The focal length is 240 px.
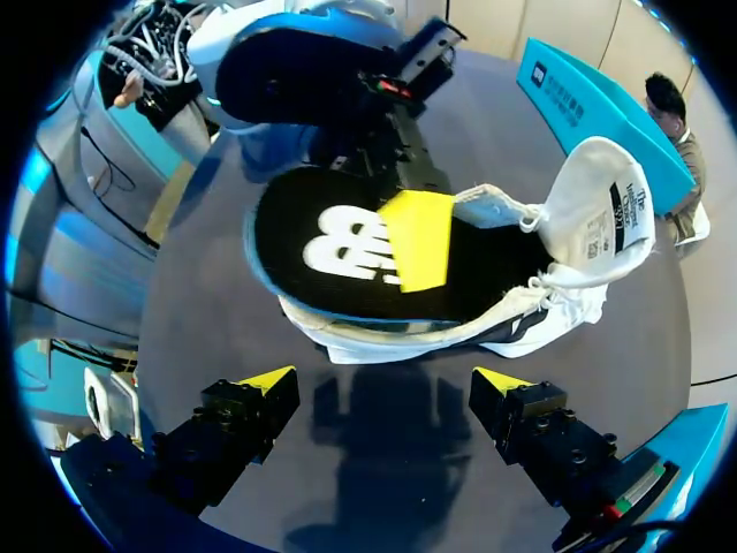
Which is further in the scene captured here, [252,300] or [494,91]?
[494,91]

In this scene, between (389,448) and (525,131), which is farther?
(525,131)

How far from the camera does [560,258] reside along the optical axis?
0.12 m

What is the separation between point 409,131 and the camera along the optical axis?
88mm

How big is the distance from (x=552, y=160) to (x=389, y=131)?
33.2cm

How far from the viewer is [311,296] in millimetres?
77

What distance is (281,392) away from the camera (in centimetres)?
9.3

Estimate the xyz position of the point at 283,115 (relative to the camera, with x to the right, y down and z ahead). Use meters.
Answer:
(-0.056, -0.093, 0.103)

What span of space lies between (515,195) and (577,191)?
0.18m

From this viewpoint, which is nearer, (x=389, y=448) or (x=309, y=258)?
(x=309, y=258)

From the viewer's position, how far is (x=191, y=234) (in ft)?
0.83

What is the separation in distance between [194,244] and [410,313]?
31.3 cm

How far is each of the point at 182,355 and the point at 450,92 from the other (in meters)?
0.58

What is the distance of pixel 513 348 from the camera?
176mm

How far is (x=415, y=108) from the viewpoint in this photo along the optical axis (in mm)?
95

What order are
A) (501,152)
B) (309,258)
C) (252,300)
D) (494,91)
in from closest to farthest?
(309,258), (252,300), (501,152), (494,91)

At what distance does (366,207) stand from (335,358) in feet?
0.45

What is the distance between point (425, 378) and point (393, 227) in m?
0.14

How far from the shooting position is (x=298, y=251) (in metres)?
0.08

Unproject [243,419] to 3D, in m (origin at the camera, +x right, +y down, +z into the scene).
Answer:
(-0.047, 0.045, 0.061)

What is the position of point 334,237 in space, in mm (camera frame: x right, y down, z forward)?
(-18, -16, 84)

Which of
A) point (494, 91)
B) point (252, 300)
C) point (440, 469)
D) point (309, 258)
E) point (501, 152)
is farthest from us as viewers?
point (494, 91)

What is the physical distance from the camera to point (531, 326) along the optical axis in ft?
0.49
